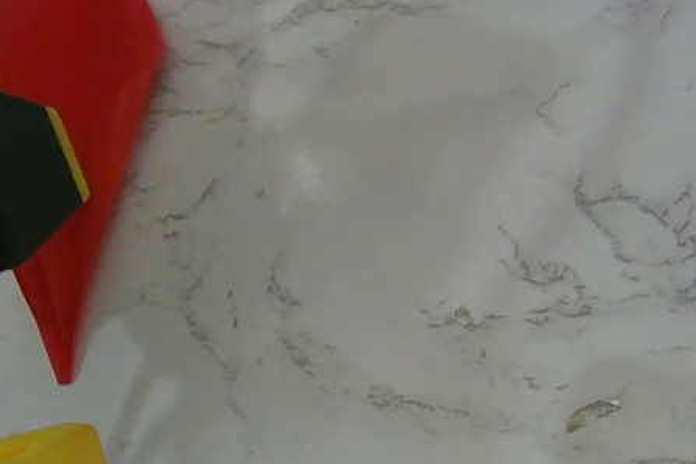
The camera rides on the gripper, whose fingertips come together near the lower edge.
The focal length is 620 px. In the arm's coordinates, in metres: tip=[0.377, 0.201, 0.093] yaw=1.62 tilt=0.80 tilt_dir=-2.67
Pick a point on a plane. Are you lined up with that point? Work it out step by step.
Plane: pixel (42, 33)
Going straight down, the gripper lands at: (518, 437)
Gap right in the image ≈ -0.178 m
Gap up in the image ≈ 0.151 m
Image right, in the arm's axes = (cos(yaw), sin(yaw)) = (cos(1.62), sin(1.62)) = (-0.049, 0.999)
Image up, in the arm's axes = (-sin(yaw), cos(yaw)) = (-0.999, -0.049)
Move = gap right × image right + gap up × image up = -0.178 × (-0.049, 0.999) + 0.151 × (-0.999, -0.049) = (-0.142, -0.185) m
Goal = tip + move = (0.377, 0.201) + (-0.142, -0.185) = (0.235, 0.016) m
Length of the move = √((-0.142)² + (-0.185)²) = 0.233 m
Lined up (within 0.02 m)? 0.233 ≥ 0.02, so no
